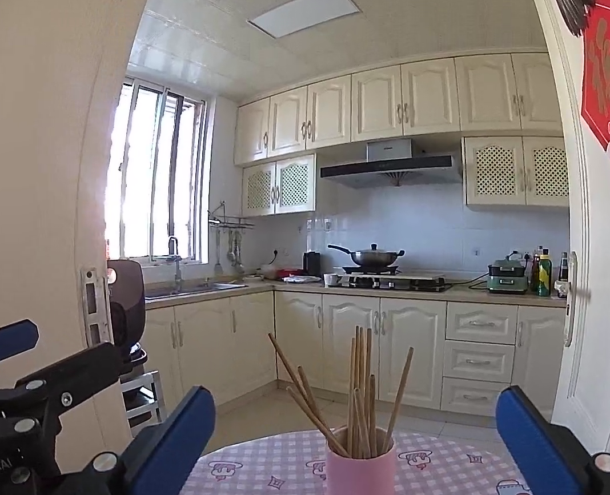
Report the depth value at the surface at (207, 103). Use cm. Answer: Somewhere near 271.4cm.
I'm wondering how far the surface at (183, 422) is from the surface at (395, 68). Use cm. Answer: Around 246.2cm.
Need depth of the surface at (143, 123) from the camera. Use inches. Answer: About 89.6in.
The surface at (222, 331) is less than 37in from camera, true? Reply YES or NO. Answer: NO
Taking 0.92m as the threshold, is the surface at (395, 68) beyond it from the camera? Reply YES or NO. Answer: YES
